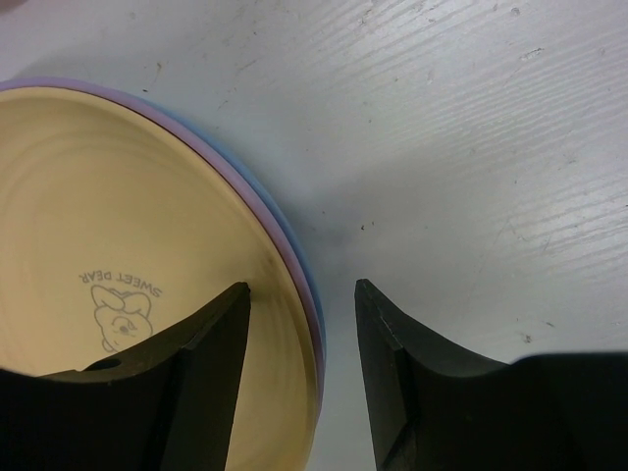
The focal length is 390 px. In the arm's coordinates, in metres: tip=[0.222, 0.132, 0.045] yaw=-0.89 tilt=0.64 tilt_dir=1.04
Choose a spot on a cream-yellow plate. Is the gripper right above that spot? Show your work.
Cream-yellow plate: pixel (125, 233)
Spot straight below the gripper: (311, 276)
Offset right in the image ≈ -0.075 m
Offset up in the image ≈ 0.018 m
Image right, in the arm's axes = (cos(yaw), sin(yaw)) = (cos(-0.89), sin(-0.89)) = (0.629, -0.777)
Image up, in the arm's axes = (-sin(yaw), cos(yaw)) = (0.777, 0.629)
Move = offset right × image right + offset up × image up = -0.075 × (0.629, -0.777) + 0.018 × (0.777, 0.629) = (-0.033, 0.070) m
Target = tip + move = (0.222, 0.132) + (-0.033, 0.070) = (0.189, 0.202) m
Distance to move = √((-0.033)² + 0.070²) = 0.077 m
Lined up (within 0.02 m)? 0.077 ≥ 0.02, so no
